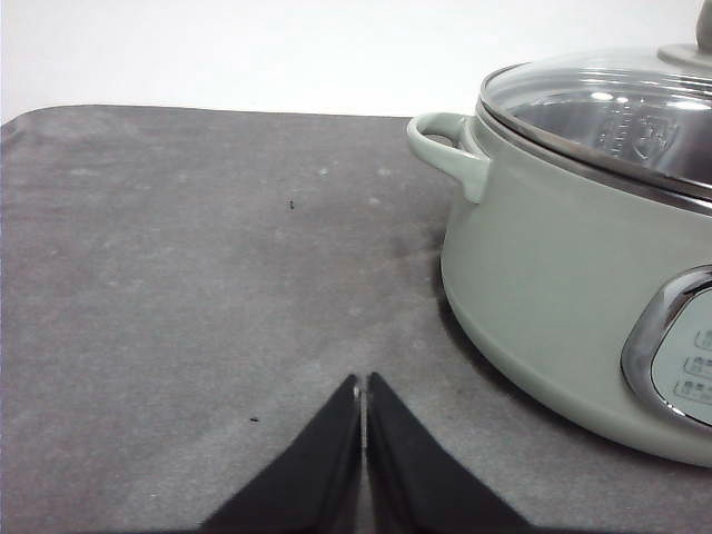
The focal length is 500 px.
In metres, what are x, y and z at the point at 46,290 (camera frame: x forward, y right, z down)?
(0.339, -0.216, 0.017)

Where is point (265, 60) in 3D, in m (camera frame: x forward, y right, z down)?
(0.672, -0.139, -0.272)

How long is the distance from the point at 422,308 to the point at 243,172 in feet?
0.901

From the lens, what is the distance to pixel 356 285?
0.364 meters

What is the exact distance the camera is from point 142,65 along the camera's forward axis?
661 millimetres

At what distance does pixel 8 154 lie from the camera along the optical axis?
532 millimetres

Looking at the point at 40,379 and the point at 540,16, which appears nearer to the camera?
the point at 40,379

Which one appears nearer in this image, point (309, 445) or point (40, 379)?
point (309, 445)

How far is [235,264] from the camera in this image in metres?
0.379

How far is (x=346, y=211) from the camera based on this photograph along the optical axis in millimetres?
462

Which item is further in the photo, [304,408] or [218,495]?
[304,408]

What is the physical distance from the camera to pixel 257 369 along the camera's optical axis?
288mm

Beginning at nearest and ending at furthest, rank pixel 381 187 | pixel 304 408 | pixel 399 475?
1. pixel 399 475
2. pixel 304 408
3. pixel 381 187

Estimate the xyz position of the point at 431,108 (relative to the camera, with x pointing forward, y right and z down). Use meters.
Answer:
(0.729, 0.087, -0.227)

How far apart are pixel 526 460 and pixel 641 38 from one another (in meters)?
0.680

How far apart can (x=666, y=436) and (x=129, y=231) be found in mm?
387

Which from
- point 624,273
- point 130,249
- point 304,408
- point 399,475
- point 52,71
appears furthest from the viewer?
point 52,71

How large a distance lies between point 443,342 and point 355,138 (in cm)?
38.5

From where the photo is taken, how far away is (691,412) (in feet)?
0.655

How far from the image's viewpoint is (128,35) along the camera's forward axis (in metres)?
0.641

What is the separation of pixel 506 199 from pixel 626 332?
7.7cm

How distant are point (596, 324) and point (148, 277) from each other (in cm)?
29.1

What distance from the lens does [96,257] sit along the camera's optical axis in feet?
1.232
